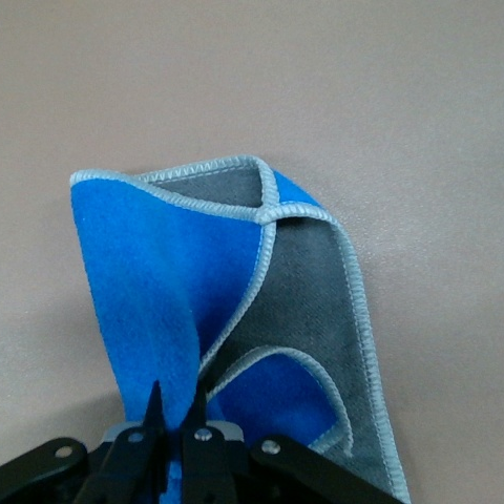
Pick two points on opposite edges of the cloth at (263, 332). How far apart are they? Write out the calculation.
True span ≈ 11.1 cm
Edges: (111, 365), (367, 310)
Apparent span = √((367 − 111)² + (365 − 310)²) = 262 px
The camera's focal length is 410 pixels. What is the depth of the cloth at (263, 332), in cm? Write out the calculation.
Depth = focal length × true span / apparent span = 410 × 11.1 / 262 = 17.4 cm
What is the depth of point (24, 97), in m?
0.217
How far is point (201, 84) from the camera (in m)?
0.203
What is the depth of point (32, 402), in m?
0.204
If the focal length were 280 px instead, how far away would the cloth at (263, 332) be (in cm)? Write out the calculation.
Depth = focal length × true span / apparent span = 280 × 11.1 / 262 = 11.9 cm
